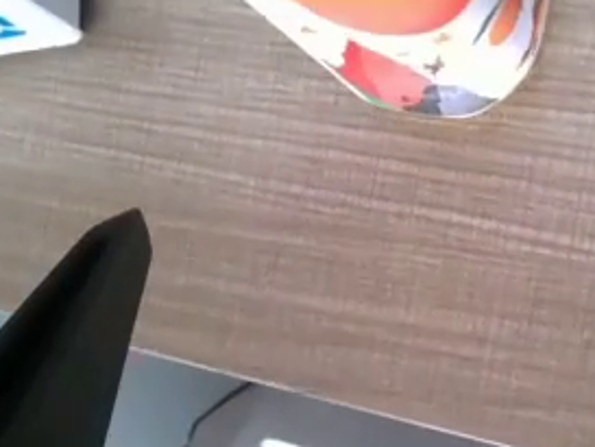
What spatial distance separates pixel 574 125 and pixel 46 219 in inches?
7.37

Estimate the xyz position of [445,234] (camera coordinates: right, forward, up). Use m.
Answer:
(0.046, 0.217, -0.003)

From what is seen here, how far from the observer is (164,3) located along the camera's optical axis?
0.861ft

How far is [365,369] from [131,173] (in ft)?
0.36

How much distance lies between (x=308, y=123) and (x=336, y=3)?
9.0 centimetres

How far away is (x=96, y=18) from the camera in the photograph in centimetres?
27.2

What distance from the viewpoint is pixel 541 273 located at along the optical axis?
0.673 feet

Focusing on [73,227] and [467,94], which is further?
[73,227]

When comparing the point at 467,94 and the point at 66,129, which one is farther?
the point at 66,129

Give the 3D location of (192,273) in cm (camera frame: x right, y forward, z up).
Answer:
(-3.5, 24.7, -1.7)

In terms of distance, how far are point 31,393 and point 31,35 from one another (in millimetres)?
212

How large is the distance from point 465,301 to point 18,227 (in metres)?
0.17

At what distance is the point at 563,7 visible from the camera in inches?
8.32

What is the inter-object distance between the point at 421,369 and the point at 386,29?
10.6 centimetres

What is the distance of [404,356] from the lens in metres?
0.22

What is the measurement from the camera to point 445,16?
0.525 feet

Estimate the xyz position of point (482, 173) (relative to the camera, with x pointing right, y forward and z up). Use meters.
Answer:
(0.057, 0.215, 0.016)

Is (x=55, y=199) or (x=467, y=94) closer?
(x=467, y=94)

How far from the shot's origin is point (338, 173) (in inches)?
9.11

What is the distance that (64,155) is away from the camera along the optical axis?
0.888ft

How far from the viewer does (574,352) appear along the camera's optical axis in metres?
0.20
